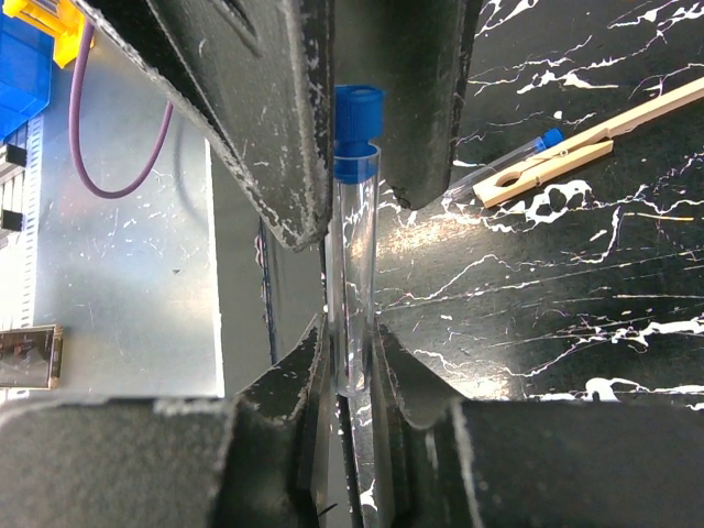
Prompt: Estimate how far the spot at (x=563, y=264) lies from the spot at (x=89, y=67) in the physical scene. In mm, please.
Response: It's about 680 millimetres.

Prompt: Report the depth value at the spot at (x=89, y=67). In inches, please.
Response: It's 24.2 inches away.

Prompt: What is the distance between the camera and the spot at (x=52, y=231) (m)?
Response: Approximately 0.588 metres.

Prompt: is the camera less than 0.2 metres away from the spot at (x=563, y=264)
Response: no

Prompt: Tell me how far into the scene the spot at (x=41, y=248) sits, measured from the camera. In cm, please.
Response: Roughly 59.4 centimetres from the viewpoint.

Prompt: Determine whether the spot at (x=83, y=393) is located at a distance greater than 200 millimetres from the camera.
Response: yes

